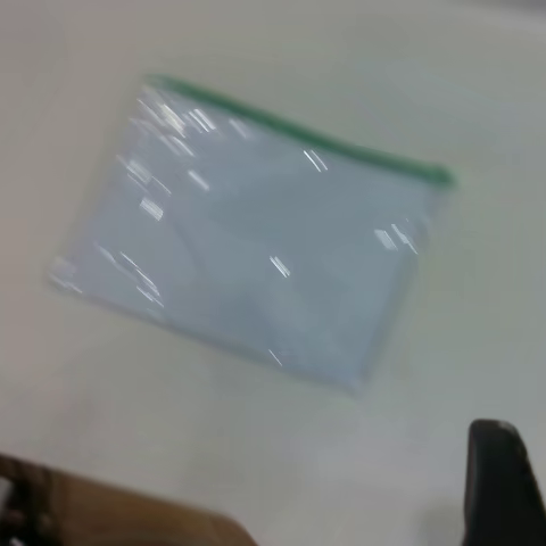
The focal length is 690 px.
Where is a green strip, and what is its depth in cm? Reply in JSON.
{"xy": [435, 173], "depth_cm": 63.4}
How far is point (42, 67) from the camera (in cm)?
69.1
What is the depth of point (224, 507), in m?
0.554
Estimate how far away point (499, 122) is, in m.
0.649
